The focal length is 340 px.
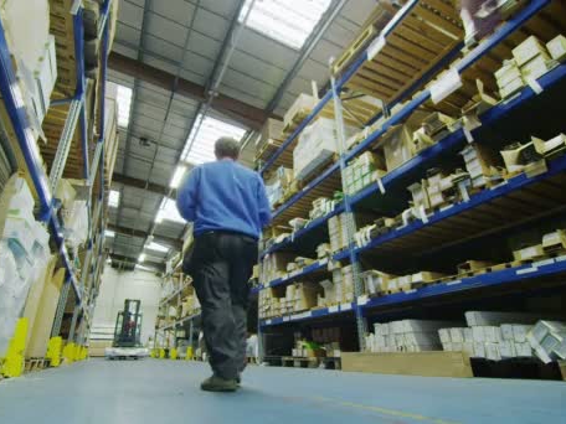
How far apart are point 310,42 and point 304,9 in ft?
2.50

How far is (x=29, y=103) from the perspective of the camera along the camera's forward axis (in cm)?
179

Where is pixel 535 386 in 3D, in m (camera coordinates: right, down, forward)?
(1.40, 0.97, 1.97)

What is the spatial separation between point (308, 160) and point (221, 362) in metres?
3.97

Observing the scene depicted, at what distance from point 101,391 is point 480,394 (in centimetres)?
193

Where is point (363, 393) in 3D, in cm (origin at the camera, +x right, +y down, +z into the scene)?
(41, 94, 179)

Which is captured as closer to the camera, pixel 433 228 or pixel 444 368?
pixel 444 368

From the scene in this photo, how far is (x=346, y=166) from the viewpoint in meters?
4.81

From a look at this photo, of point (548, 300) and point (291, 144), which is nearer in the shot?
point (548, 300)

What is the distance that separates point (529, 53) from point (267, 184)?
5.62 m

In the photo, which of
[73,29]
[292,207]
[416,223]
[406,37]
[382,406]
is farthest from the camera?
[292,207]

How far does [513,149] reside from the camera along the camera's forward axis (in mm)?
2879

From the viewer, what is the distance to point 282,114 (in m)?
9.60

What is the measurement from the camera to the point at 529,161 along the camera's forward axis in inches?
107

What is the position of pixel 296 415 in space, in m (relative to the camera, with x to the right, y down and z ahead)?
(0.04, 0.69, 1.16)

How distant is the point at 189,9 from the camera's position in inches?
277

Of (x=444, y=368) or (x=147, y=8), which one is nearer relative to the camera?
(x=444, y=368)

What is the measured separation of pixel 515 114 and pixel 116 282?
940 inches

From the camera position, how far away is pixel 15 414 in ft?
3.45

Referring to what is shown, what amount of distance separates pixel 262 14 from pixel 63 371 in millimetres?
7149

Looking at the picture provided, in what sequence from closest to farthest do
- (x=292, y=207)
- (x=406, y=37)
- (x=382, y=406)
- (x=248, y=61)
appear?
(x=382, y=406) < (x=406, y=37) < (x=292, y=207) < (x=248, y=61)

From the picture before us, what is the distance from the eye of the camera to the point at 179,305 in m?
12.4

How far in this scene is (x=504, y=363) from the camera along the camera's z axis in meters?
3.00
